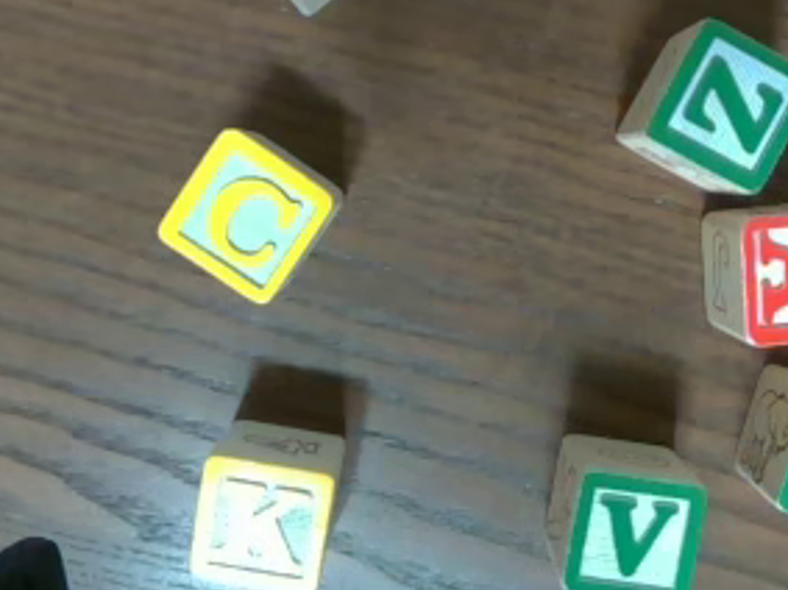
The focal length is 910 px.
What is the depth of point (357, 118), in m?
0.228
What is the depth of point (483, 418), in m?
0.237
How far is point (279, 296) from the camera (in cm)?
23.3
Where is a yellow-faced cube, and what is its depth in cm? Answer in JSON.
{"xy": [251, 212], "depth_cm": 20.0}
